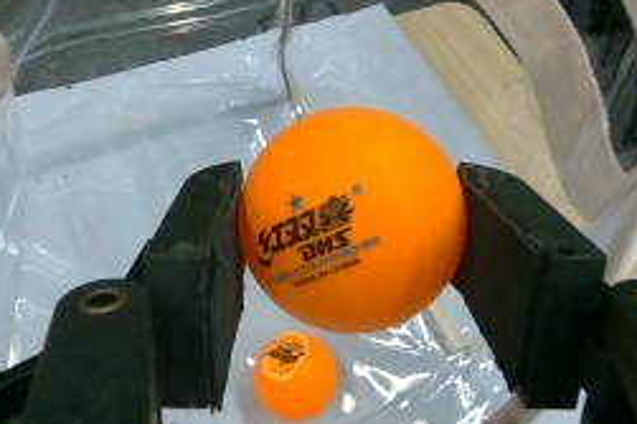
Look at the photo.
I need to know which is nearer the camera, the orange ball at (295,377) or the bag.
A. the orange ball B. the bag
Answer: A.
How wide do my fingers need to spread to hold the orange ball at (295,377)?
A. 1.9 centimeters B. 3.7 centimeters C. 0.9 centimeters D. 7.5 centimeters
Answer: B.
